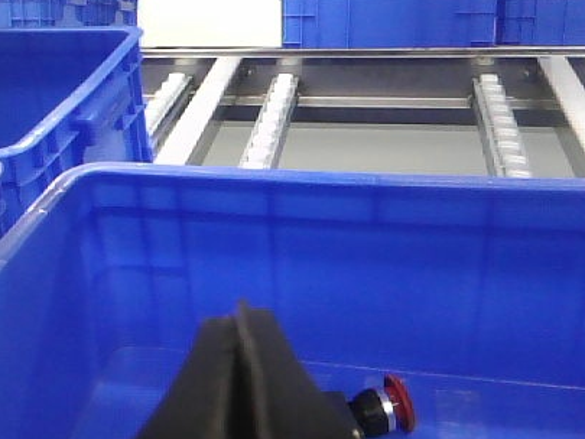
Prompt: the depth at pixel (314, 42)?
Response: Approximately 128.5 cm.

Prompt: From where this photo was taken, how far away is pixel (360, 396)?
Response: Approximately 46.5 cm.

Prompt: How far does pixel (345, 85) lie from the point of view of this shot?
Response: Approximately 102.4 cm.

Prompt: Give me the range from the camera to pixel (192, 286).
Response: Approximately 50.5 cm.

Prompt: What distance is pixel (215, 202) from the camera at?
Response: Approximately 46.4 cm.

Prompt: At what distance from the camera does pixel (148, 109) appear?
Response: Approximately 95.2 cm.

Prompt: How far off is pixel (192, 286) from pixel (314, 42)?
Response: Approximately 87.2 cm.

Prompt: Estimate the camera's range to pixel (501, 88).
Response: Approximately 97.3 cm.

